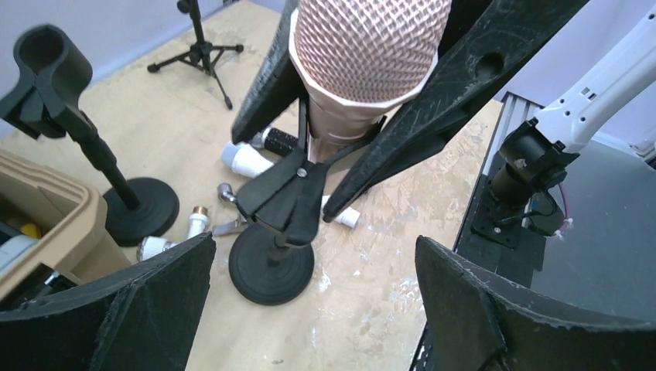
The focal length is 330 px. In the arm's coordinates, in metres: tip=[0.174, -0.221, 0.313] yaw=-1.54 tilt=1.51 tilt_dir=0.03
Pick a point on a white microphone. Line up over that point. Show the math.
White microphone: at (363, 42)
Spot straight below the gripper: (315, 242)
Gap right in the picture ≈ 0.009 m
Gap up in the picture ≈ 0.016 m
Picture right, in the arm's axes = (cos(yaw), sin(yaw)) = (cos(-1.54), sin(-1.54)) = (0.031, -1.000)
Picture up, in the arm's axes = (-sin(yaw), cos(yaw)) = (1.000, 0.031)
Move = gap right × picture right + gap up × picture up = 0.009 × (0.031, -1.000) + 0.016 × (1.000, 0.031) = (0.016, -0.009) m
Goal = tip + move = (0.174, -0.221) + (0.016, -0.009) = (0.190, -0.230) m
Length of the move = √(0.016² + (-0.009)²) = 0.018 m
Lined up before moving (within 0.02 m)? 0.018 < 0.02, so yes
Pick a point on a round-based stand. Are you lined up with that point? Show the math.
Round-based stand: at (269, 280)
Spot straight below the gripper: (315, 242)
Gap right in the picture ≈ -0.050 m
Gap up in the picture ≈ 0.100 m, after correcting for the viewing angle (in raw pixels, the point is below the landing spot)
Picture right, in the arm's axes = (cos(yaw), sin(yaw)) = (cos(-1.54), sin(-1.54)) = (0.031, -1.000)
Picture up, in the arm's axes = (-sin(yaw), cos(yaw)) = (1.000, 0.031)
Move = gap right × picture right + gap up × picture up = -0.050 × (0.031, -1.000) + 0.100 × (1.000, 0.031) = (0.098, 0.053) m
Goal = tip + move = (0.174, -0.221) + (0.098, 0.053) = (0.272, -0.168) m
Length of the move = √(0.098² + 0.053²) = 0.111 m
Lined up (within 0.02 m)? 0.111 ≥ 0.02, so no
